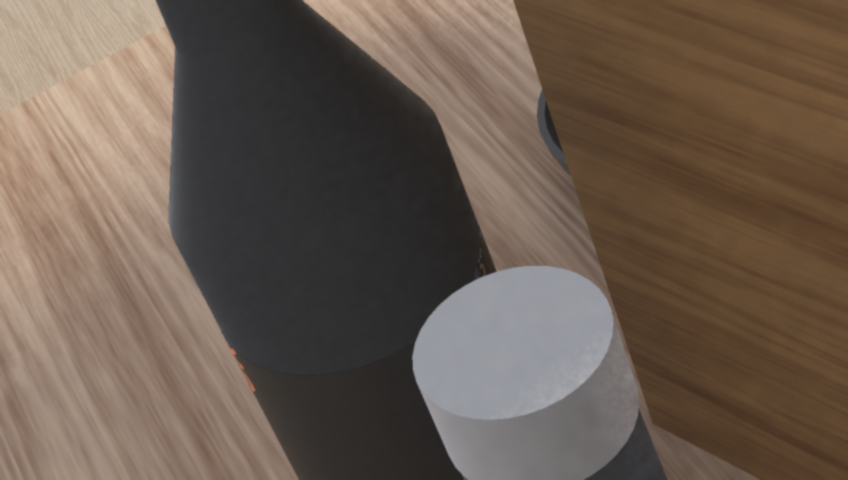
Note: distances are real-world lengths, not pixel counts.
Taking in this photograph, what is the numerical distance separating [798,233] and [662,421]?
5.99 inches

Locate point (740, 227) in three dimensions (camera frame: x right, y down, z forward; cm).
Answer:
(8.7, -0.3, 54.5)

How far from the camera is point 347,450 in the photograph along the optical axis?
53.5 cm

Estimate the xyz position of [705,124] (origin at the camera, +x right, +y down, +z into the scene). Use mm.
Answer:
(74, -31, 523)

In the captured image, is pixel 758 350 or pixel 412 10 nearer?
pixel 758 350

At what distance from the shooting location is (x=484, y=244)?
538mm

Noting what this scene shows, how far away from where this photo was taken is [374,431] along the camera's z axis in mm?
528

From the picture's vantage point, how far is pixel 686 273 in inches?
22.99

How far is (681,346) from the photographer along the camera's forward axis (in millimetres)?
617

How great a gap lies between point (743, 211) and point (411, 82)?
0.329m

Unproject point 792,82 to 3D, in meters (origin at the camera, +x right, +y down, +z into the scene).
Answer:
(0.090, -0.038, 0.483)

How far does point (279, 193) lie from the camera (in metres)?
0.483

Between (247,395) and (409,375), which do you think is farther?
(247,395)

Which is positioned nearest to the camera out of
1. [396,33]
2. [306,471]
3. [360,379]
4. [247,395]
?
[360,379]

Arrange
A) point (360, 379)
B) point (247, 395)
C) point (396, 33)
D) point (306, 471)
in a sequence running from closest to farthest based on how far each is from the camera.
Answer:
1. point (360, 379)
2. point (306, 471)
3. point (247, 395)
4. point (396, 33)

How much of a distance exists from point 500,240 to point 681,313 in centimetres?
16.5

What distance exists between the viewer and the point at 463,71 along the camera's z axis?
0.843m

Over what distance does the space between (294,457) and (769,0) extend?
0.617ft

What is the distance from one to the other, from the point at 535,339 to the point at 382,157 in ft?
0.688

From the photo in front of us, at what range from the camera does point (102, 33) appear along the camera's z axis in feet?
8.244

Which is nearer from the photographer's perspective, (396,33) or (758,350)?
(758,350)

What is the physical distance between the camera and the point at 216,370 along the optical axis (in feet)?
2.471

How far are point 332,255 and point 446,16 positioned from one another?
0.402 m
